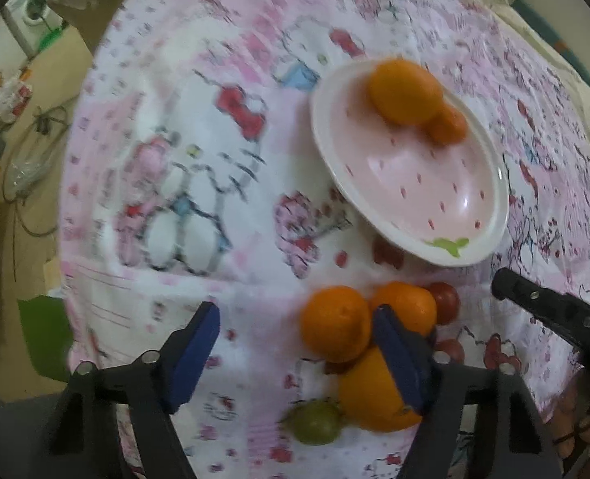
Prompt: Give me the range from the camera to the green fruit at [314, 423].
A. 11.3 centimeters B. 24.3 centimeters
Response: A

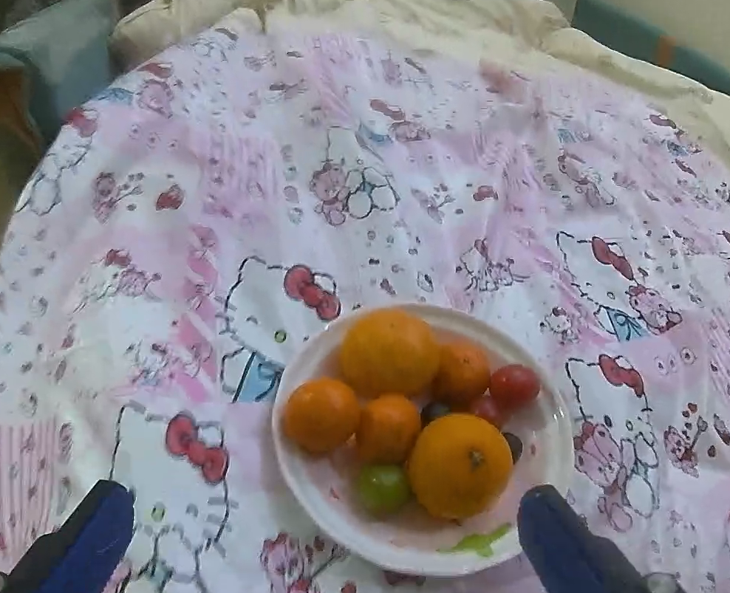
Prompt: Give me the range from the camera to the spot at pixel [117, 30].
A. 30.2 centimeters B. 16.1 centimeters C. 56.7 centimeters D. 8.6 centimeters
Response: C

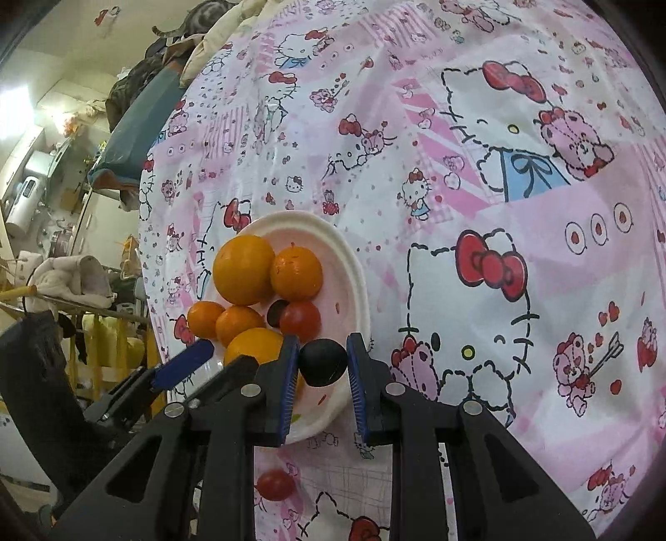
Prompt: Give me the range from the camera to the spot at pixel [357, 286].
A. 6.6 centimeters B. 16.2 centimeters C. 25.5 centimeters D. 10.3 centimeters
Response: B

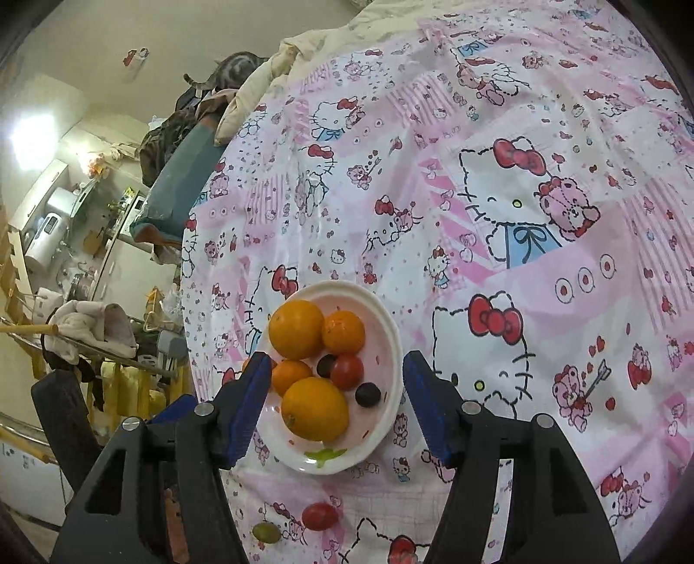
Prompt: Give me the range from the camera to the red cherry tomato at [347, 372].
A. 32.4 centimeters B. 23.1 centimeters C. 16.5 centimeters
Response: B

